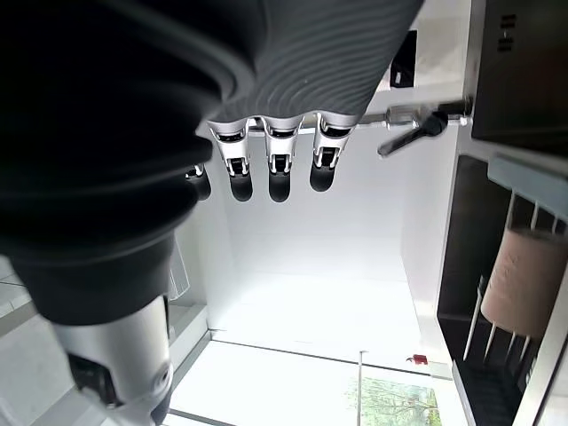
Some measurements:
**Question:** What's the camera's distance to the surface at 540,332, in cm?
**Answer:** About 33.2 cm

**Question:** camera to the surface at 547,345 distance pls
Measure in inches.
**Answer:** About 10.4 in

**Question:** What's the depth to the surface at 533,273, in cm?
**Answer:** About 32.6 cm

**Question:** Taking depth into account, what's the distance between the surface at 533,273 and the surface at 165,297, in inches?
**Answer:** About 16.7 in

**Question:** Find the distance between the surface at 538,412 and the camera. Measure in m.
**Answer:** About 0.271 m

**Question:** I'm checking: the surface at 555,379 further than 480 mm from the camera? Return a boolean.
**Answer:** False

